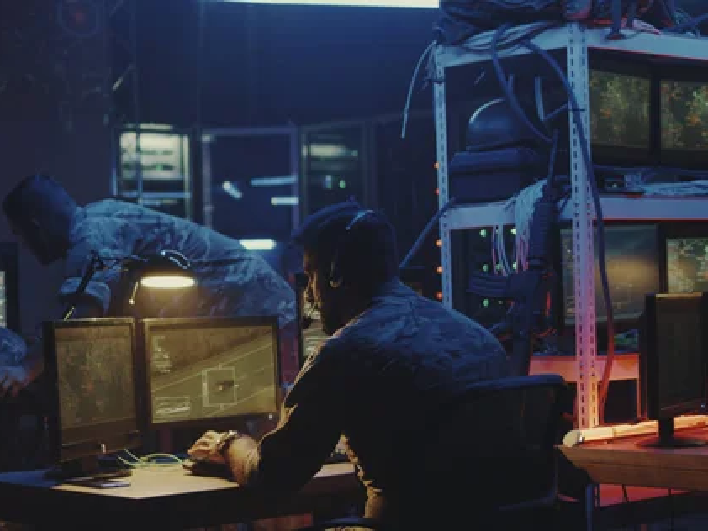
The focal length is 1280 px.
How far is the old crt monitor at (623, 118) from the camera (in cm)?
432.8
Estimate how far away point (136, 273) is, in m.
3.72
